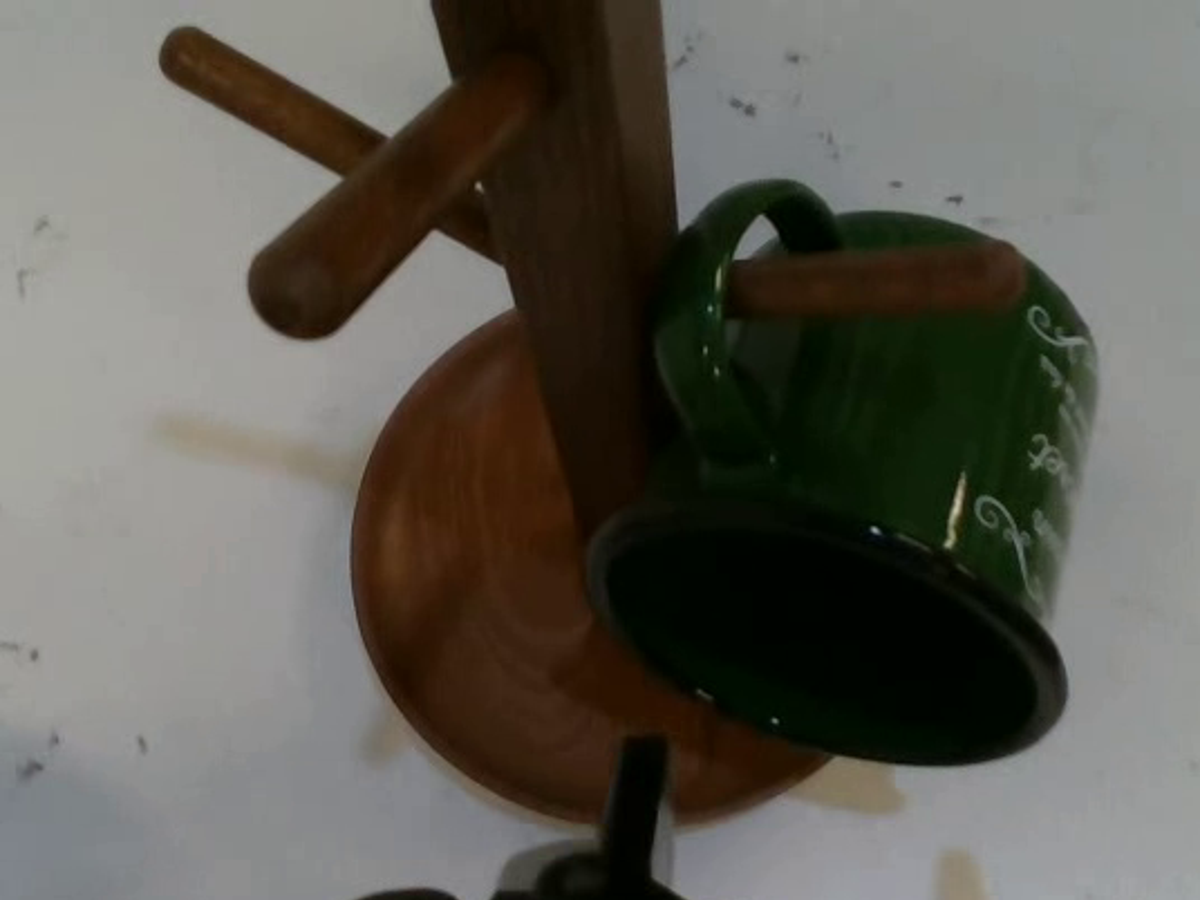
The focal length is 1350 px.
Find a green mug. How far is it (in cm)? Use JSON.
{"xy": [842, 598], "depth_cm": 29.5}
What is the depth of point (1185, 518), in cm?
36.6
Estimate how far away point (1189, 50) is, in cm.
42.8
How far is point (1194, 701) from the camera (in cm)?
34.5
